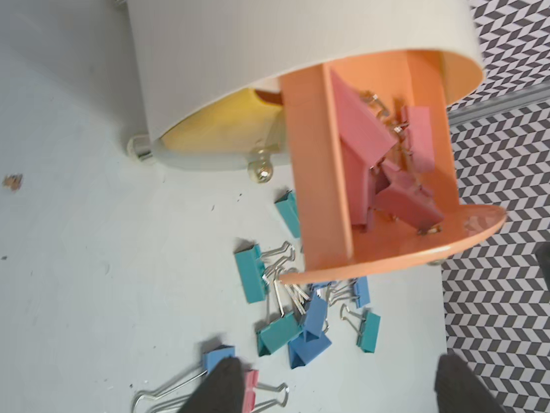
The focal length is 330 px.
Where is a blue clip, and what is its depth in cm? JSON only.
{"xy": [307, 348], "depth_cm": 38.5}
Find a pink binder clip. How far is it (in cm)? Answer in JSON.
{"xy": [403, 199], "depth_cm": 21.3}
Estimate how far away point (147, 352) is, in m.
0.264
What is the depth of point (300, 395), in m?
0.383
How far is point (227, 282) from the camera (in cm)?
33.2
